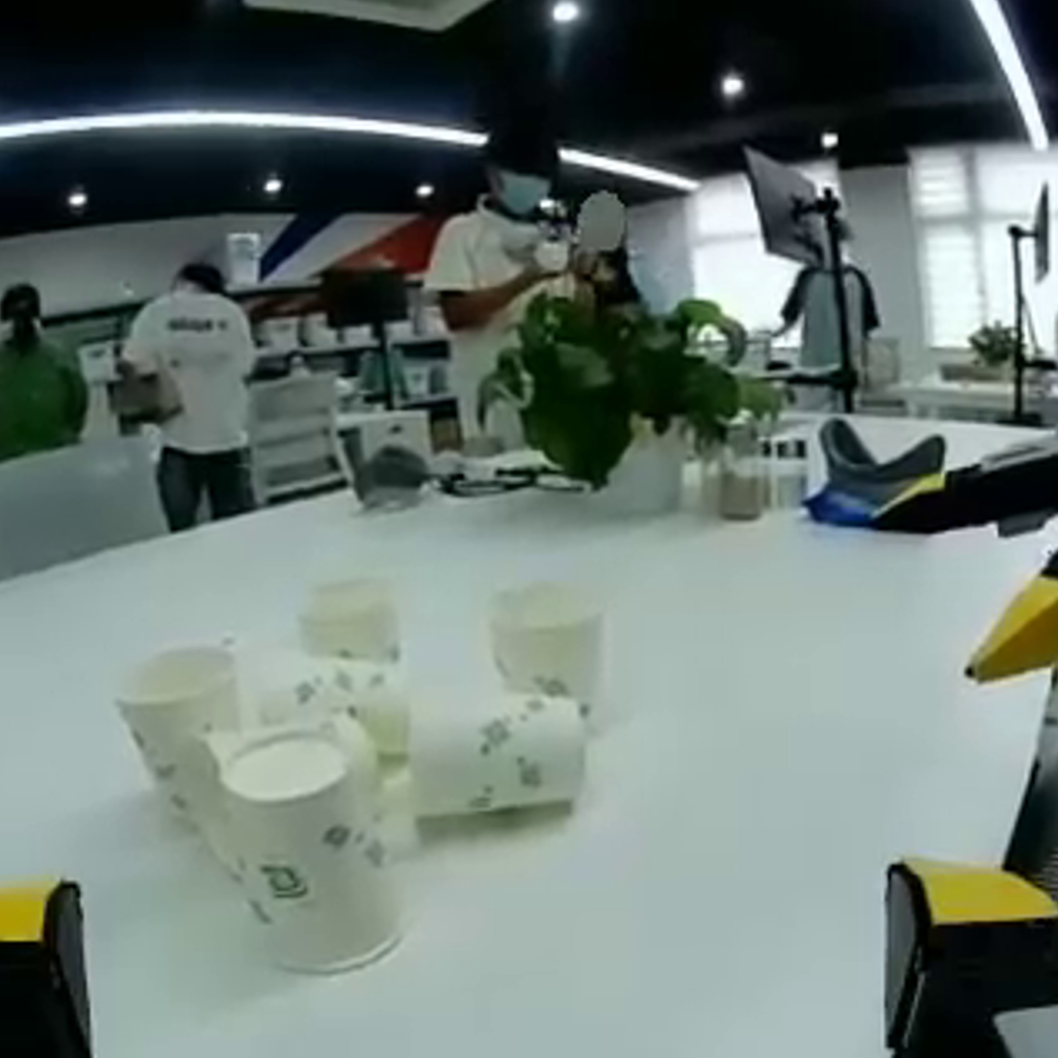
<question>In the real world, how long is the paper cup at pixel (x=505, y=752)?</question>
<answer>84 mm</answer>
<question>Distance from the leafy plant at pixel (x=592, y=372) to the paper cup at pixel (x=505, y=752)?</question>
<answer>606 mm</answer>
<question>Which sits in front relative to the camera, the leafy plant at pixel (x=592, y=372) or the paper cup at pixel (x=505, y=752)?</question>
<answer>the paper cup</answer>
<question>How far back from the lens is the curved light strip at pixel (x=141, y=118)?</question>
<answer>3134 mm</answer>
